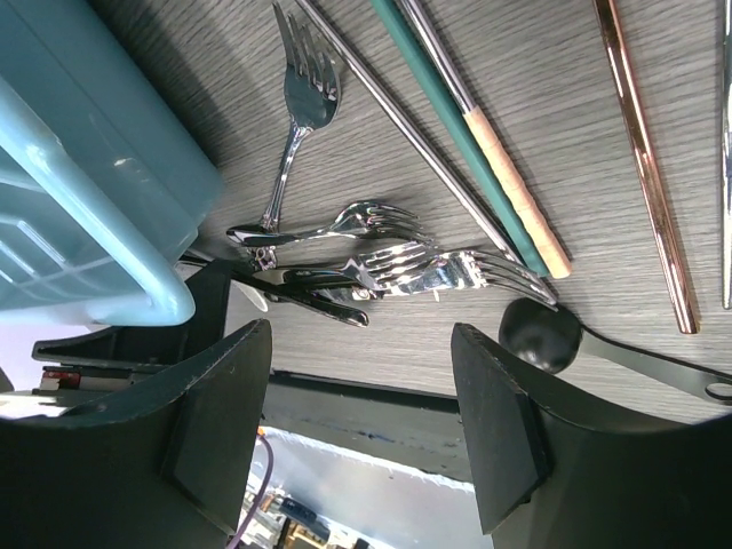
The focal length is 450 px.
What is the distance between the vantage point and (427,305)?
0.841ft

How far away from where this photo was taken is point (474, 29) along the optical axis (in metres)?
0.143

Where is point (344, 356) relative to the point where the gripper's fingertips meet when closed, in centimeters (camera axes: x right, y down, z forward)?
(-1.5, 4.6, 20.2)

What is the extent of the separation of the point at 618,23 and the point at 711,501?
0.415 ft

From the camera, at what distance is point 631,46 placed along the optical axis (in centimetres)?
12.6

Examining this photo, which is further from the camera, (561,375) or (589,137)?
(561,375)

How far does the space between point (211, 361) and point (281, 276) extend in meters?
0.209

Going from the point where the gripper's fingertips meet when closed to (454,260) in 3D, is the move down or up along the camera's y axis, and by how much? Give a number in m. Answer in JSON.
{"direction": "up", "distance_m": 0.025}

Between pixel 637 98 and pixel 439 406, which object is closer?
pixel 637 98

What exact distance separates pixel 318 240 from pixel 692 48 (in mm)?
189

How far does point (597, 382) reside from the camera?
0.757ft

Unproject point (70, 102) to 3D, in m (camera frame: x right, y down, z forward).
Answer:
(-0.115, -0.067, 0.172)

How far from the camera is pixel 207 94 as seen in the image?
8.76 inches

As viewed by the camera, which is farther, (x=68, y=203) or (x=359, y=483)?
(x=359, y=483)

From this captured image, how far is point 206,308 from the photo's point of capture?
29.4 cm

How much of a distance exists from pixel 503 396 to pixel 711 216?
0.366 feet

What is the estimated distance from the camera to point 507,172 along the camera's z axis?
0.166 m

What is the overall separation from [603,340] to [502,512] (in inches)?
5.55

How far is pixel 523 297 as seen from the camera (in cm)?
21.5

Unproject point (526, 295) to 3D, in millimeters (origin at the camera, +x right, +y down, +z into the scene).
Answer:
(70, 10, 198)

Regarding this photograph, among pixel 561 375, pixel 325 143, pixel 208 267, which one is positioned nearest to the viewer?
pixel 325 143

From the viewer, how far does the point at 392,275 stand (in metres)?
0.235

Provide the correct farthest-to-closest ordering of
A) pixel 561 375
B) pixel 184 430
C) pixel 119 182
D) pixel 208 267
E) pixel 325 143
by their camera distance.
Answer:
pixel 208 267
pixel 561 375
pixel 325 143
pixel 119 182
pixel 184 430

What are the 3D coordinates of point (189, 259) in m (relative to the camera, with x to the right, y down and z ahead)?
(-0.141, -0.012, 0.354)

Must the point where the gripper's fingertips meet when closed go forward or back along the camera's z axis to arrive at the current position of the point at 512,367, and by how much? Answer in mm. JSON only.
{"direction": "back", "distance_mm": 49}

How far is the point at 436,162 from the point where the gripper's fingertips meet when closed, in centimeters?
7.6

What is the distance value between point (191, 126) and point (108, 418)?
21.5 centimetres
